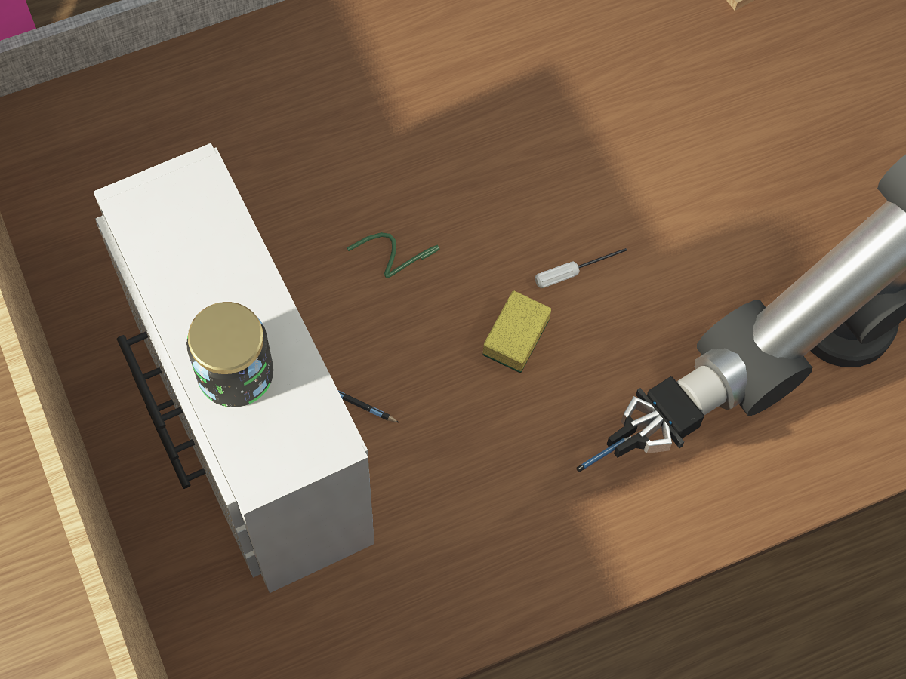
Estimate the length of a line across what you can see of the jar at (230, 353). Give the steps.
Real size: about 8.7 cm
Edges: (192, 366), (267, 341)
Apparent size = sqrt((267 - 192)^2 + (366 - 341)^2) = 79 px
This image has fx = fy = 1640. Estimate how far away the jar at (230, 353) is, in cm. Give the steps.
Depth = focal length * real size / apparent size = 1640 * 8.7 / 79 = 180.6 cm
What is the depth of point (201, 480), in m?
2.247
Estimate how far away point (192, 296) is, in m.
1.945
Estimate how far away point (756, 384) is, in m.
2.176
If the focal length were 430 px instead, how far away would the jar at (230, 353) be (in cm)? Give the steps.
Depth = focal length * real size / apparent size = 430 * 8.7 / 79 = 47.4 cm
